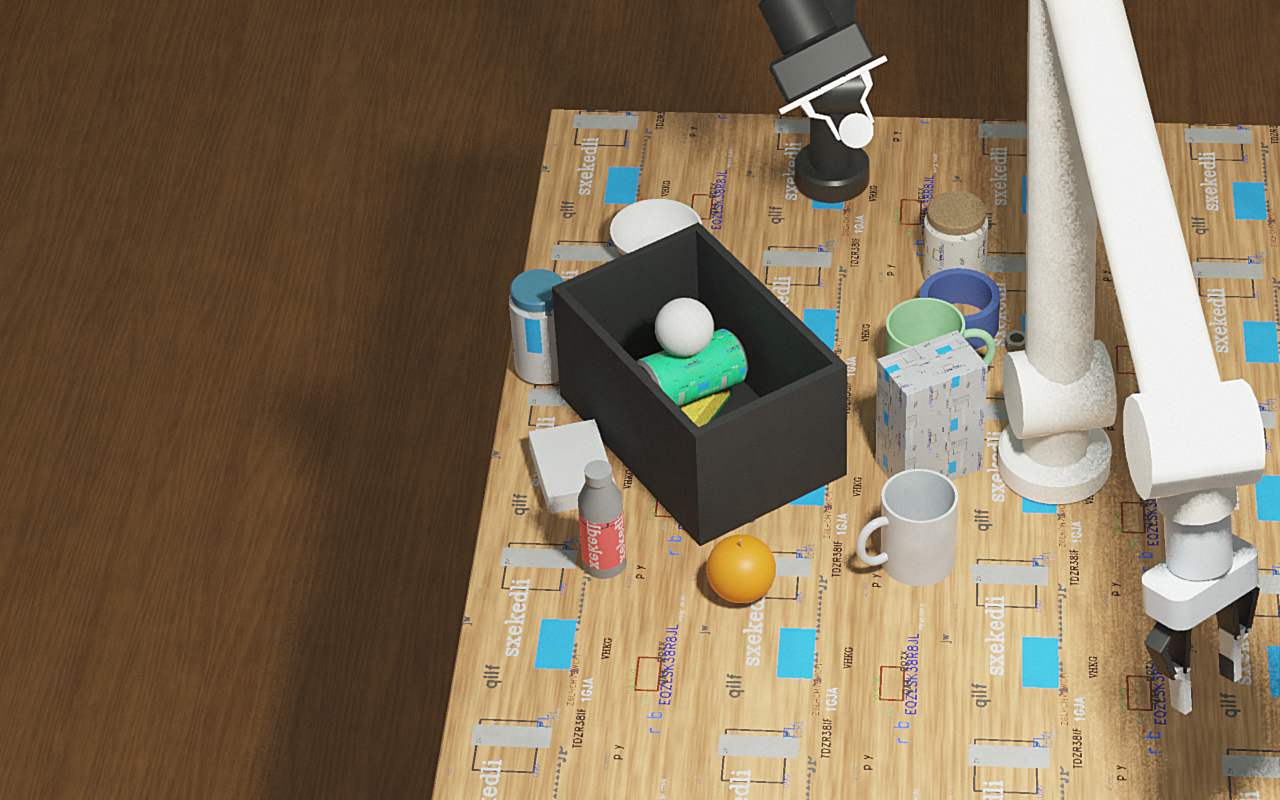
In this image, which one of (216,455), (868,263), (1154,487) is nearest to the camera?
(1154,487)

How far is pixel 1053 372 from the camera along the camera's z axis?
11.377 ft

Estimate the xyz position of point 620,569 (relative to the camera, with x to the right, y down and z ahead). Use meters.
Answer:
(-0.022, 0.188, 3.508)

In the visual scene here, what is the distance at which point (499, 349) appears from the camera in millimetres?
4714

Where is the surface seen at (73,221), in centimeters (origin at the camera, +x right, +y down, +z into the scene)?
(-88.9, -28.0, 497.2)

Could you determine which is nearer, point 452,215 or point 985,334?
point 985,334

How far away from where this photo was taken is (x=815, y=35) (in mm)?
3492

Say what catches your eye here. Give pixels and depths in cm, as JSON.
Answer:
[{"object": "jar", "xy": [955, 233], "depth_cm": 376.1}, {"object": "cylinder", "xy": [855, 130], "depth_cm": 351.9}]

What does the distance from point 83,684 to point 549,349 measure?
3.150ft

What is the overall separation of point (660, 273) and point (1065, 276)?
51.8cm

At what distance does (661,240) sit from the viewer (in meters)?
3.661

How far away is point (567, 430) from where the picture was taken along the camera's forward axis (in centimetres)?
364.2

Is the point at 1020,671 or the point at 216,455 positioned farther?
the point at 216,455

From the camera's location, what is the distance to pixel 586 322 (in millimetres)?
3563

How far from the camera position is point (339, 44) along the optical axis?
17.330ft

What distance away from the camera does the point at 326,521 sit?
4465mm

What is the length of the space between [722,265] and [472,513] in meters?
0.937

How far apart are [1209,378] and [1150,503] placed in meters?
0.676
